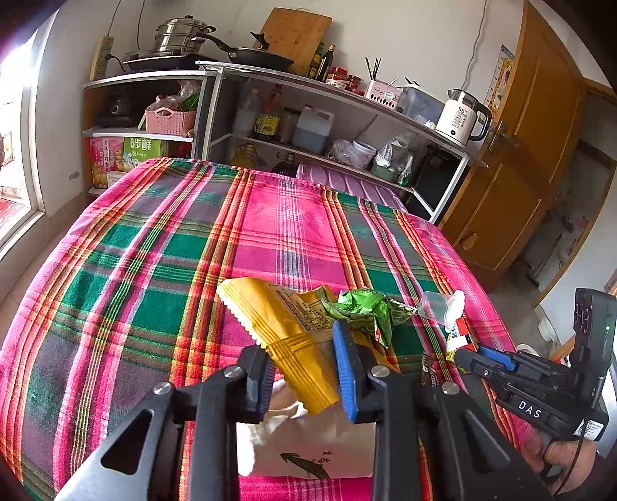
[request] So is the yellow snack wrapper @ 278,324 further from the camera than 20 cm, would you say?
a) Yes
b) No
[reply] b)
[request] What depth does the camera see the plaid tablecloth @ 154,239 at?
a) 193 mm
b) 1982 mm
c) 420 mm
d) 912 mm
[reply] a)
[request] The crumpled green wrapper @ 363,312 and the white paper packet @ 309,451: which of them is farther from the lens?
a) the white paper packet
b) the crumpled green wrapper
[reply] b)
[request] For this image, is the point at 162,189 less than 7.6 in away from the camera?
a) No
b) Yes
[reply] a)
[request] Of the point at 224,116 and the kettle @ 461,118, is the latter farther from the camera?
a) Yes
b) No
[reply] b)
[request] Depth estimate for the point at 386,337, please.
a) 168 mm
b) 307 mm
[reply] a)
